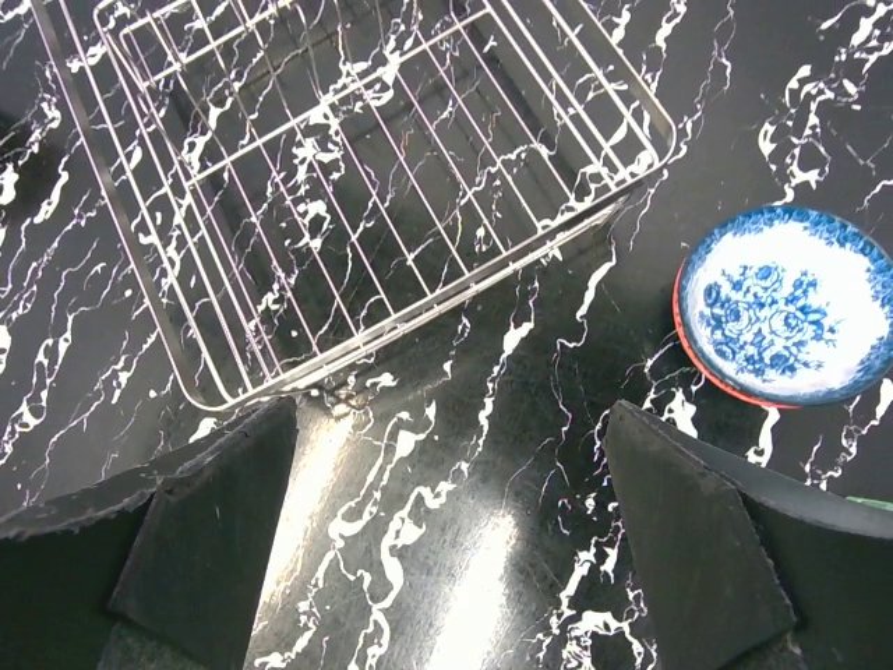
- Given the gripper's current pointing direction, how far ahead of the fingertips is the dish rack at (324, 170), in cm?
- around 31.2 cm
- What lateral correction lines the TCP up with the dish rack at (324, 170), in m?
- left by 0.101 m
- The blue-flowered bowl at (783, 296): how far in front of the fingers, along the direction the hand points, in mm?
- around 163 mm
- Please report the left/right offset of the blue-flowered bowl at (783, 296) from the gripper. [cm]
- right by 21.4 cm
